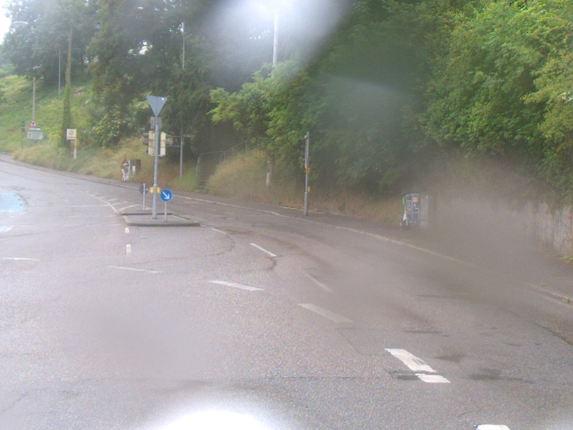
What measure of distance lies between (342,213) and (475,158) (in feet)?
39.9

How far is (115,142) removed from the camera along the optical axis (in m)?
68.1

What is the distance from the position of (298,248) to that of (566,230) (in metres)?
6.36

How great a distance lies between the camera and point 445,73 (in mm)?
21894

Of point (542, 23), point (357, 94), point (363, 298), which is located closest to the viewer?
point (363, 298)

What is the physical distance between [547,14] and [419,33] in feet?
21.3

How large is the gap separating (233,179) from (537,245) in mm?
26222

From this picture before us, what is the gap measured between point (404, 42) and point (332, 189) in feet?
38.3

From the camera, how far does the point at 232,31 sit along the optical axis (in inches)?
2112

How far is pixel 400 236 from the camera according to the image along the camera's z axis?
23.7 metres

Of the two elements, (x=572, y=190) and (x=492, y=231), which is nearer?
(x=572, y=190)

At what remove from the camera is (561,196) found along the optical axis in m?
18.3

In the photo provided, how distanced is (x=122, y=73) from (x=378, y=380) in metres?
48.1

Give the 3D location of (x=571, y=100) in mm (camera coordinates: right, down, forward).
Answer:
(5075, -1940, 14450)

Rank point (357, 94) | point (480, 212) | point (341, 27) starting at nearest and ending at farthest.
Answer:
point (480, 212), point (357, 94), point (341, 27)

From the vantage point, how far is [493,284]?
14064 millimetres

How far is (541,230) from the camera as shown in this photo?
64.4ft

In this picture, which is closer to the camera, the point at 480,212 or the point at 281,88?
the point at 480,212

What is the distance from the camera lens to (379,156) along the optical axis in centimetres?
3243

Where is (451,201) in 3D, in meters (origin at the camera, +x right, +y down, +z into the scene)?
(5.16, -0.40, 25.52)

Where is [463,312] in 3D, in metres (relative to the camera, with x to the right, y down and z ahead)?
(2.35, 1.24, 10.84)

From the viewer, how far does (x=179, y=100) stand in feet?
167

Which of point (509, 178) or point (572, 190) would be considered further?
point (509, 178)
